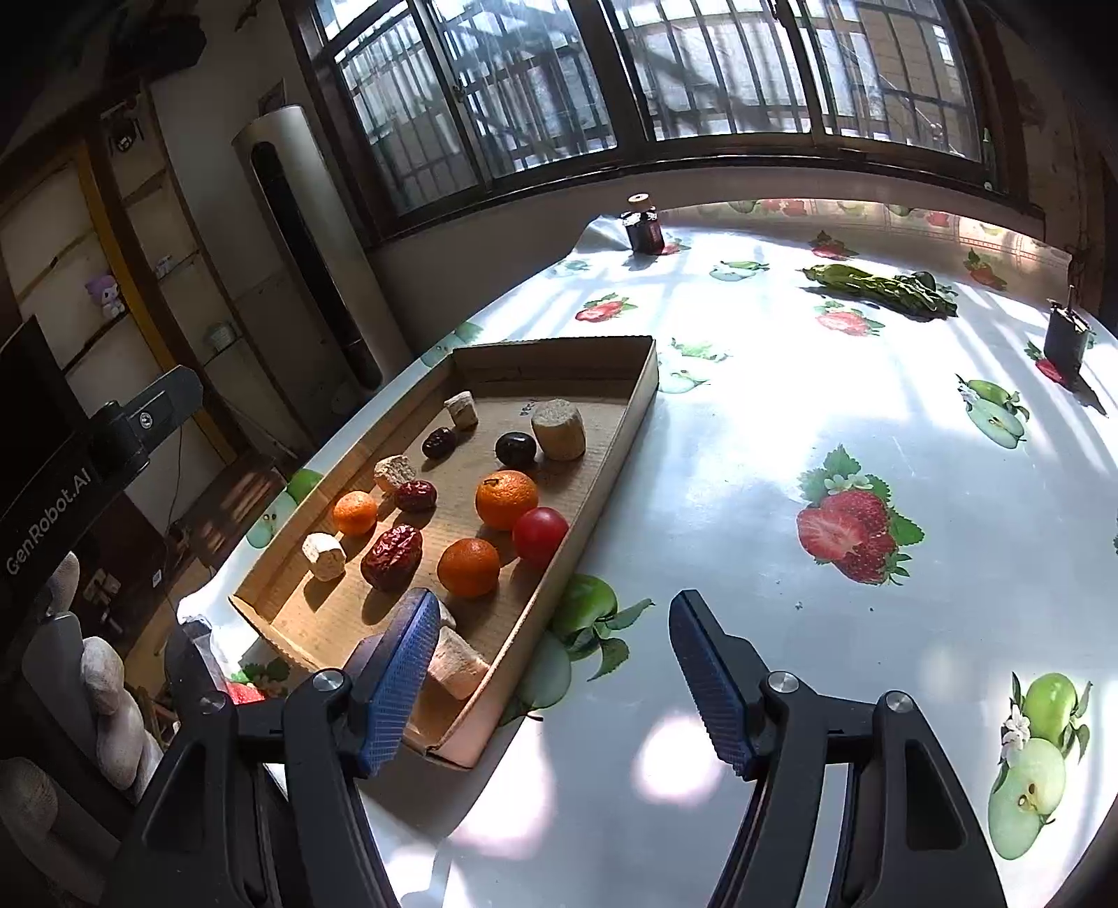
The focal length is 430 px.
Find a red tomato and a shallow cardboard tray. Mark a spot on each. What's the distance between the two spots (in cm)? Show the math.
Red tomato: at (537, 534), depth ≈ 20.8 cm
Shallow cardboard tray: at (316, 622), depth ≈ 23.6 cm
Difference across the image ≈ 15.9 cm
Depth difference = 23.6 − 20.8 = 2.8 cm
Total distance = √(difference across the image² + depth difference²) = √(15.9² + 2.8²) = 16.1 cm
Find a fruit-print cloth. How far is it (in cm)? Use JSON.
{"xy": [611, 802], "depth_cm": 13.0}
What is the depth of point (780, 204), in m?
0.499
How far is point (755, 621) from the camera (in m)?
0.167
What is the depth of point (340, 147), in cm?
136.8
